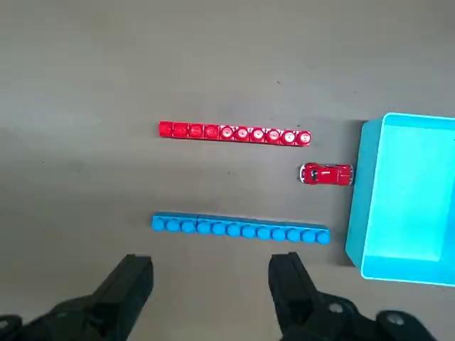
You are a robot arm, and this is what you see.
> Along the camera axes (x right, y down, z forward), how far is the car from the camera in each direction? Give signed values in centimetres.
20.6, 0.4, 58.9
